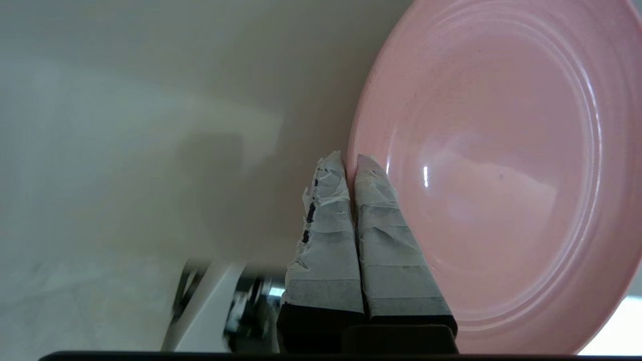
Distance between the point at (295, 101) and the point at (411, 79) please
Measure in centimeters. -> Roughly 5.4 cm.
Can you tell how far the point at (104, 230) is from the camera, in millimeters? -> Roughly 125 mm.
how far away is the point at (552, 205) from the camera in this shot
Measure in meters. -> Roughly 0.188 m.
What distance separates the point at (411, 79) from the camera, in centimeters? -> Roughly 14.8 cm.
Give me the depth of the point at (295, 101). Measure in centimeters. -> Roughly 14.4 cm.
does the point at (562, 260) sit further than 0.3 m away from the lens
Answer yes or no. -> No.
